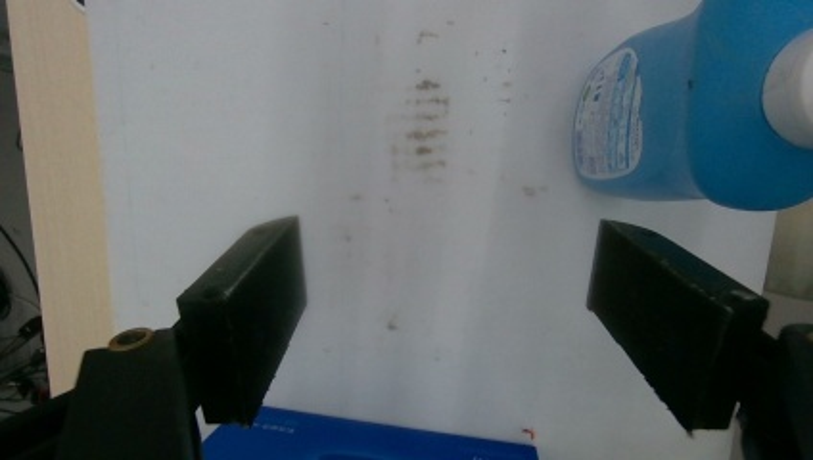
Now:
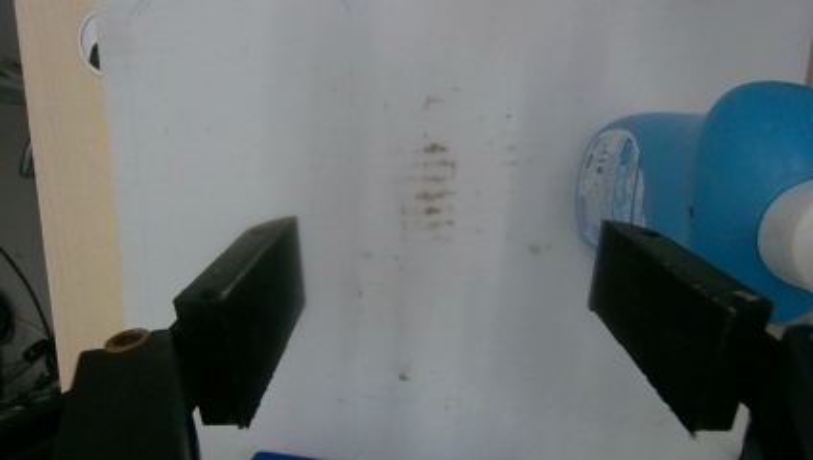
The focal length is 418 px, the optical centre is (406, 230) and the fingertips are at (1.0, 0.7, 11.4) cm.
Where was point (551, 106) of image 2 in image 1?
[548, 39]
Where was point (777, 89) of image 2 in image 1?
out of view
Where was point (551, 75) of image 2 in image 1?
[549, 6]
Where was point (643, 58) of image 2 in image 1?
out of view
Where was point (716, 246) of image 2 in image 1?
[716, 118]
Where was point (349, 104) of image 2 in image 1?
[340, 39]
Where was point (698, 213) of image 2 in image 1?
[698, 84]
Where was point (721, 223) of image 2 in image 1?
[723, 90]
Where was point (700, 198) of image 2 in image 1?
[700, 66]
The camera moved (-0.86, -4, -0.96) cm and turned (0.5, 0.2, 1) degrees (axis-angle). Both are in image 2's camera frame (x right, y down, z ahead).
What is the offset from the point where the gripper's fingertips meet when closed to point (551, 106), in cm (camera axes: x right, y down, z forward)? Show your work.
In image 1: (548, 39)
Lens distortion: small
Corrected for the turn = (548, 39) rotated by (-0.5, -0.2, -1) degrees = (543, 41)
Disparity in y = 41 - 106 = -65 px
Pixels from centre = 41 - 230 = -189 px
Depth = (focal length × move down - pixels from centre × move ahead) / disparity = (418 × (-4) - (-189) × (-0.96)) / (-65) = (-1672 - 181.44) / (-65) = -1853.44 / (-65) = 28.5 cm
Right of the camera = (x - centre x) × depth / focal length = (551 - 406) × 28.5 / 418 = 9.9 cm
Down from the camera = (y - centre y) × depth / focal length = (106 - 230) × 28.5 / 418 = -8.5 cm
From the fingertips = (right, down, depth) - fingertips = (9.9, -8.5, 28.5) - (1.0, 0.7, 11.4) = (8.9, -9.2, 17.1) cm
If I closed now, would that point be between the fingertips? no
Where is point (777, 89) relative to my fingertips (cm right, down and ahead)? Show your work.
In image 1: out of view, so can't triangulate
Depth ≈ 13.7 cm
Right of the camera ≈ 12.3 cm
Down from the camera ≈ -4.7 cm
From the fingertips = (right, down, depth) - fingertips = (12.3, -4.7, 13.7) - (1.0, 0.7, 11.4) = (11.3, -5.4, 2.3) cm
If I closed now, would that point be between the fingertips? no
